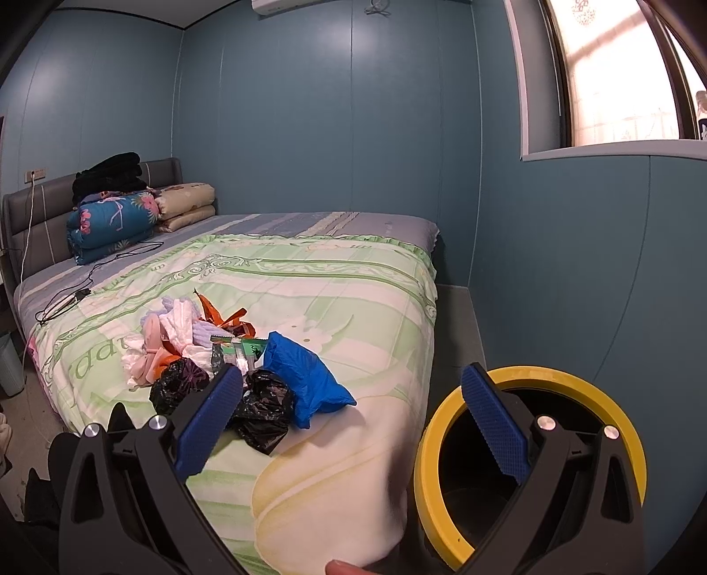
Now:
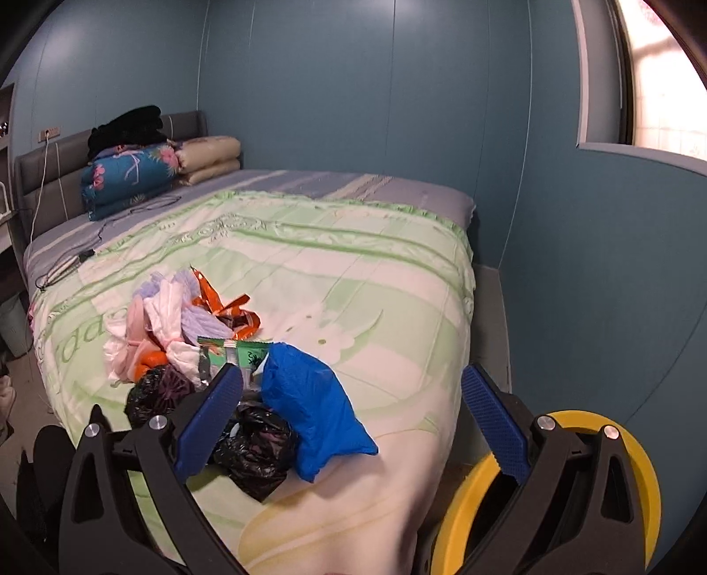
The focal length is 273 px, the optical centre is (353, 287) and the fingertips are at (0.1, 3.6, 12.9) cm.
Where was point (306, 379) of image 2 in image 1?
[298, 353]
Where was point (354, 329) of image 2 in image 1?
[331, 330]
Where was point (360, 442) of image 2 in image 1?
[342, 394]
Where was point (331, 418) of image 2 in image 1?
[318, 382]
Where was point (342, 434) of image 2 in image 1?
[327, 389]
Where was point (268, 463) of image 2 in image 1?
[274, 409]
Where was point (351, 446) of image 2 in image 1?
[335, 397]
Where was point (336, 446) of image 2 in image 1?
[324, 396]
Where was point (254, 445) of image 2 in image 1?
[263, 397]
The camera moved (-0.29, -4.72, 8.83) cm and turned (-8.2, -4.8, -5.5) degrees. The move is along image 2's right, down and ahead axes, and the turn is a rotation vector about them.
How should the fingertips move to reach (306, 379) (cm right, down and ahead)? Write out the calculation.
Same point in image 1: (298, 353)
Lens distortion: small
Corrected for the turn = (298, 353) rotated by (8.2, 4.8, 5.5) degrees = (318, 308)
Shift in y = 308 - 379 = -71 px
Pixels from centre = 308 - 287 = 21 px
Depth = (focal length × move down - pixels from centre × move ahead) / shift = (273 × (-4.72) - 21 × 8.83) / (-71) = (-1288.56 - 185.43) / (-71) = -1473.99 / (-71) = 20.8 cm
Right of the camera ≈ -3.8 cm
Down from the camera ≈ 7.4 cm
Offset = (right, down, depth) - fingertips = (-3.8, 7.4, 20.8) - (0.1, 3.6, 12.9) = (-3.9, 3.8, 7.9) cm
Would the fingertips close on that exact spot? no
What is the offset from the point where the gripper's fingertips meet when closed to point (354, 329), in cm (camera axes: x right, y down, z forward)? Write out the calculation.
Same point in image 1: (331, 330)
Lens distortion: small
Corrected for the turn = (331, 330) rotated by (8.2, 4.8, 5.5) degrees = (352, 289)
Shift in y = 289 - 329 = -40 px
Pixels from centre = 289 - 287 = 2 px
Depth = (focal length × move down - pixels from centre × move ahead) / shift = (273 × (-4.72) - 2 × 8.83) / (-40) = (-1288.56 - 17.66) / (-40) = -1306.22 / (-40) = 32.7 cm
Right of the camera = (x - centre x) × depth / focal length = (354 - 353) × 32.7 / 273 = 0.1 cm
Down from the camera = (y - centre y) × depth / focal length = (329 - 287) × 32.7 / 273 = 5.0 cm
Offset = (right, down, depth) - fingertips = (0.1, 5.0, 32.7) - (0.1, 3.6, 12.9) = (0.0, 1.4, 19.8) cm
Would the fingertips close on that exact spot? no
